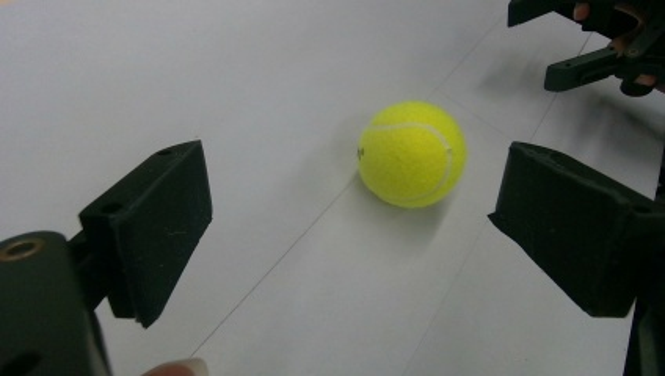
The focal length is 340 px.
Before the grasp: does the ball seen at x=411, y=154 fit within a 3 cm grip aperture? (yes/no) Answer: no
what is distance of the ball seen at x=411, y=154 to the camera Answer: 7.4 in
